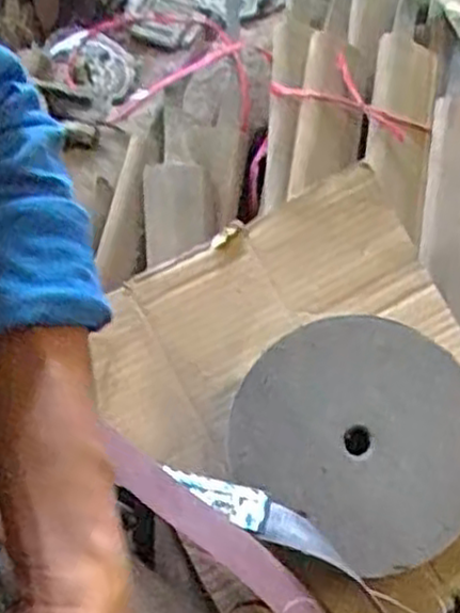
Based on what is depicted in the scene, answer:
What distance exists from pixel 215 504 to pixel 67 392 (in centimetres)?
25.9

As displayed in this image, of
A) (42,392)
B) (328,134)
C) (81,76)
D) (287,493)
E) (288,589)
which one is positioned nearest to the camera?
(42,392)

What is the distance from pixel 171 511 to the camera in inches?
21.33

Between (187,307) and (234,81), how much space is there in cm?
23.3

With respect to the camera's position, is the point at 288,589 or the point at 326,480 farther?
the point at 326,480

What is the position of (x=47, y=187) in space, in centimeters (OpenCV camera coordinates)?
(-7.9, -5.1, 34.3)

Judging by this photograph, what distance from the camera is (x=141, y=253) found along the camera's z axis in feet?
2.14

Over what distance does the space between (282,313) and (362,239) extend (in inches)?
3.47

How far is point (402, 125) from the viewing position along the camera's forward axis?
70.8 cm

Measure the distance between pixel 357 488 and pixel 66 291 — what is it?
0.31 metres

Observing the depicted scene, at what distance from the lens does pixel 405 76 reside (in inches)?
28.36

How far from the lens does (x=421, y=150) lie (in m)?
0.71

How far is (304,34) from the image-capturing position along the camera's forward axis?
28.37 inches

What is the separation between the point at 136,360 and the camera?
60.6cm

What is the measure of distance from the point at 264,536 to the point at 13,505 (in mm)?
266

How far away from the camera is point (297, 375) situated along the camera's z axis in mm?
574

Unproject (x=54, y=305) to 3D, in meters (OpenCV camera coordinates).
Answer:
(-0.074, 0.000, 0.330)

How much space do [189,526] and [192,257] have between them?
0.21m

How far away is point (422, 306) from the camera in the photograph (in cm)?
62.2

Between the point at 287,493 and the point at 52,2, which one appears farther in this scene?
the point at 52,2

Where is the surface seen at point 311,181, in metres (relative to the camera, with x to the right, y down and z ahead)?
(0.066, -0.100, 0.644)

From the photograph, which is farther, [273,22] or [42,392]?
[273,22]

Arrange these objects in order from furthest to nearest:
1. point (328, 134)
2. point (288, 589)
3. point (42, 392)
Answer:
point (328, 134) → point (288, 589) → point (42, 392)
